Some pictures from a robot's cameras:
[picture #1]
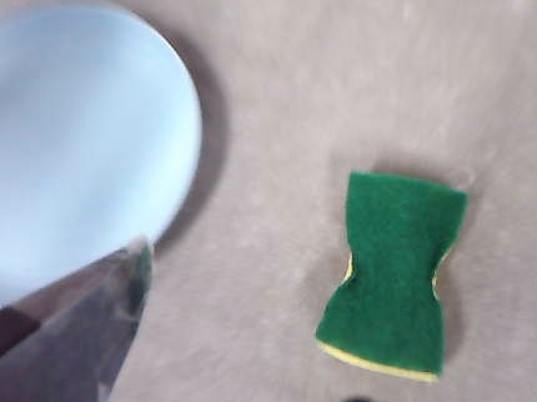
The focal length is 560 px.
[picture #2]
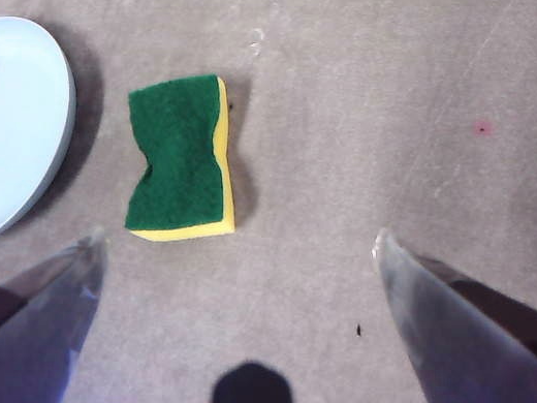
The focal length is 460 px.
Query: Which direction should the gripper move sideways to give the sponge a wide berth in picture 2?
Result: right
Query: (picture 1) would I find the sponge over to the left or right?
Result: right
